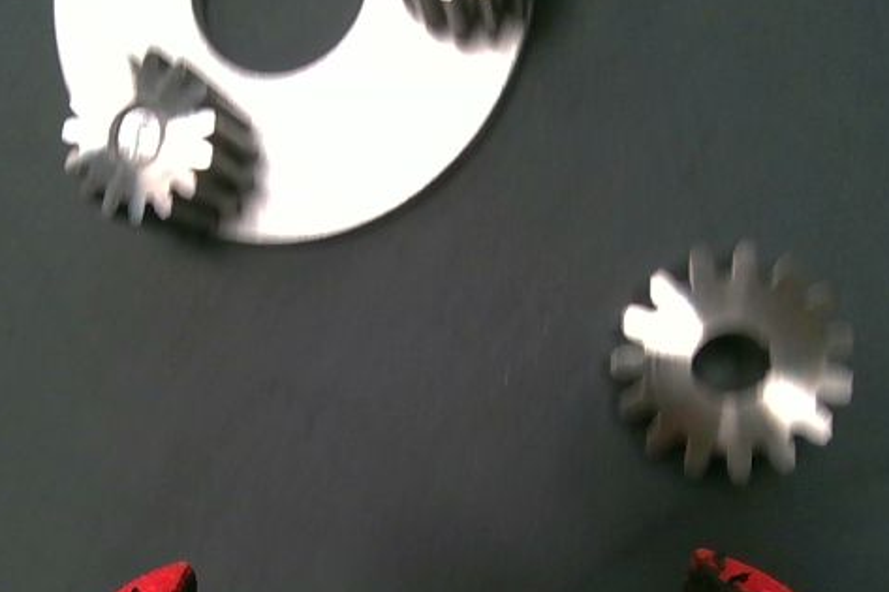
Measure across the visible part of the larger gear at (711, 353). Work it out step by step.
True size ≈ 5.4 cm
Endpoints: (626, 311), (831, 414)
Size in pixels = √((831 - 626)² + (414 - 311)²) = 229 px
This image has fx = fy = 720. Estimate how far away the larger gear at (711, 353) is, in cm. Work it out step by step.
Depth = focal length × true size / size in pixels = 720 × 5.4 / 229 = 17.0 cm
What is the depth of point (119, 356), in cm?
21.7
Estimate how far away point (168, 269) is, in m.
0.214
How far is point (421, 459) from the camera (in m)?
0.198
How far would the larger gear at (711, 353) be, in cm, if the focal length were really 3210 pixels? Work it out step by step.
Depth = focal length × true size / size in pixels = 3210 × 5.4 / 229 = 75.7 cm
